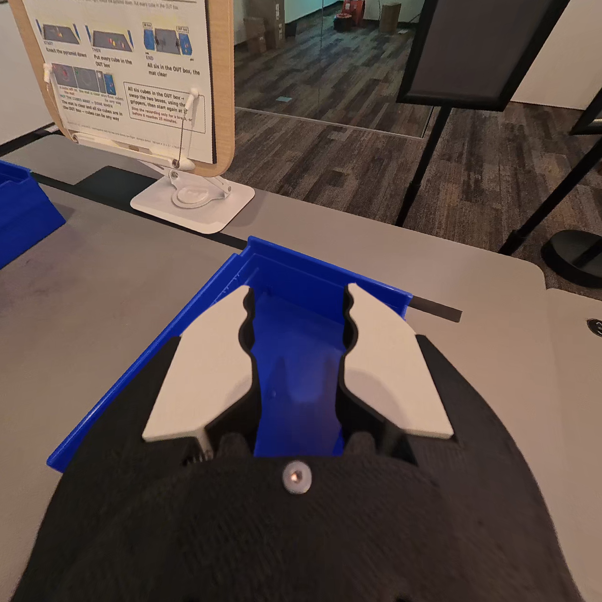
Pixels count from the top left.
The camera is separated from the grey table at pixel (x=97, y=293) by 401 millimeters.
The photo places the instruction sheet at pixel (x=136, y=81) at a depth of 332 millimeters.
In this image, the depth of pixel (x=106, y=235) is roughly 477 millimeters.
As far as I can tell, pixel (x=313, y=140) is 2253 millimeters from the camera.
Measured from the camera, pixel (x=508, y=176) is 1908 millimeters away.
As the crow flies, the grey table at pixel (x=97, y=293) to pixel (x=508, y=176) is 2589 millimeters.
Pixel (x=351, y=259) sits 445 millimeters from the camera.
